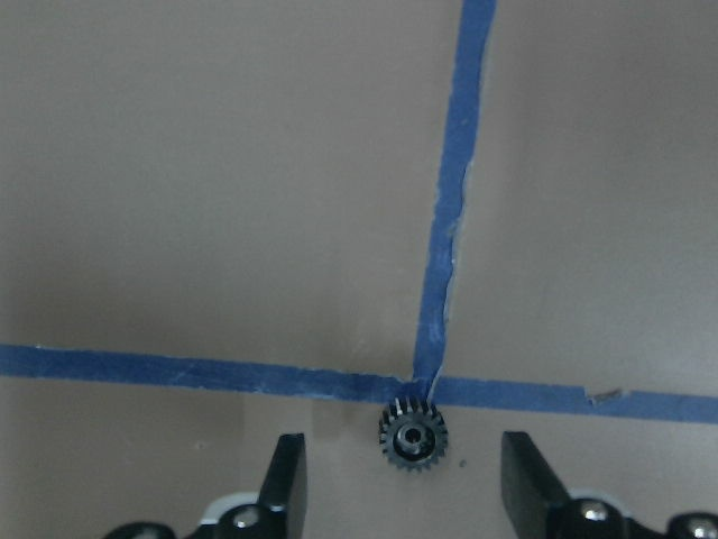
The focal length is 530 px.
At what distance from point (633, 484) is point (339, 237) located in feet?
0.485

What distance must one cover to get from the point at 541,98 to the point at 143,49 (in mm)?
118

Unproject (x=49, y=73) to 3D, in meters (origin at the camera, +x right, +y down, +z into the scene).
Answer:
(-0.090, -0.055, 0.148)

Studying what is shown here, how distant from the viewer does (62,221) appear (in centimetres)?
15.8

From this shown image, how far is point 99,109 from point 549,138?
0.135 meters

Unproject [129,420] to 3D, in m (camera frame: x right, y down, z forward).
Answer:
(-0.080, 0.050, 0.175)

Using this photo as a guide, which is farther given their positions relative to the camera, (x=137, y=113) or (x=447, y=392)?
(x=447, y=392)

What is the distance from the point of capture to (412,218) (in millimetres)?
166

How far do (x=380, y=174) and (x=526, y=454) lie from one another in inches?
3.50

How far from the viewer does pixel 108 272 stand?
6.40 inches

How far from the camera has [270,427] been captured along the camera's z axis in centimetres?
18.0

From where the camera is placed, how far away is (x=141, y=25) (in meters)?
0.146

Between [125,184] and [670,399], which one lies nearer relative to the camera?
[125,184]

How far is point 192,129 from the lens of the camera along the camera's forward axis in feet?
0.506

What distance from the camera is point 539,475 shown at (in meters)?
0.120

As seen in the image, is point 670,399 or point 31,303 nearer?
point 31,303

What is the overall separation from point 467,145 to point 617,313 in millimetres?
80

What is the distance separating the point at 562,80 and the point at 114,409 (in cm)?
17.8

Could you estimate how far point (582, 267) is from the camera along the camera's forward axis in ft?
0.577

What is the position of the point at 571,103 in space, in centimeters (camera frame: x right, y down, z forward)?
(6.3, -5.1, 16.2)

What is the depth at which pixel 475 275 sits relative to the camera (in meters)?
0.173
